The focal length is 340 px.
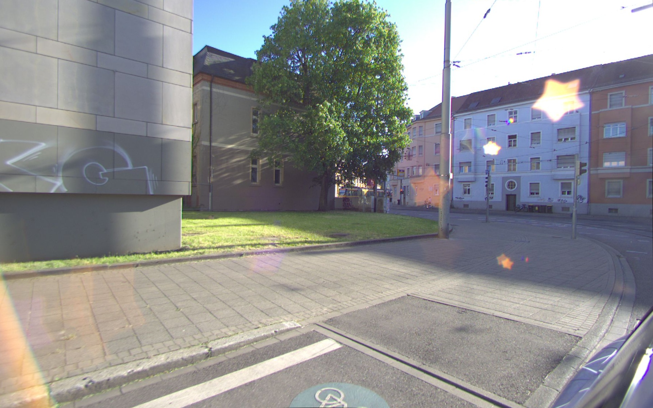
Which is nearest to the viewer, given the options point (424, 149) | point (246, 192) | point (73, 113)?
point (73, 113)

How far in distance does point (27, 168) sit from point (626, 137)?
52.3 m

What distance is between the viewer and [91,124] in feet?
23.4

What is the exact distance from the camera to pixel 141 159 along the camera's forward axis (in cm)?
776

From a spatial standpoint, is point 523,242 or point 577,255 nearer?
point 577,255

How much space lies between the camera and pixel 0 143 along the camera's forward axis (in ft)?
20.5

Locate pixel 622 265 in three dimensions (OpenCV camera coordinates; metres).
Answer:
(7.02, 1.46, 7.90)

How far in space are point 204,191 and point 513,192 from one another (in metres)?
43.1

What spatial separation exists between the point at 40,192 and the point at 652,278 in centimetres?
1226

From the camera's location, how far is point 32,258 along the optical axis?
6.68m

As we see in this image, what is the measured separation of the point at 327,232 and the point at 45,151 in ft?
27.5

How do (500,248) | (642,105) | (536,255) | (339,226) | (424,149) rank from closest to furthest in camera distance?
(536,255)
(500,248)
(339,226)
(642,105)
(424,149)

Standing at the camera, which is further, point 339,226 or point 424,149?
point 424,149

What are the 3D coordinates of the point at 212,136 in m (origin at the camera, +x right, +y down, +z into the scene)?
(-8.32, -4.65, 25.52)

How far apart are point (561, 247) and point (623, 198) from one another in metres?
39.7

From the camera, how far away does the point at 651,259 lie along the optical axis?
8856 mm

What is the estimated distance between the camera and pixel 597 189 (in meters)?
41.3

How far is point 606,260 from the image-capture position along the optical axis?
28.1 ft

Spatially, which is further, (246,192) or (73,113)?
(246,192)

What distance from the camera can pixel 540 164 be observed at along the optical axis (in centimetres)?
4630

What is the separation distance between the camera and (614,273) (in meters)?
6.97

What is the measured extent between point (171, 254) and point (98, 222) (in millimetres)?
1760

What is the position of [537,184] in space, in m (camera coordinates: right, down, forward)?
(29.57, -2.06, 46.31)
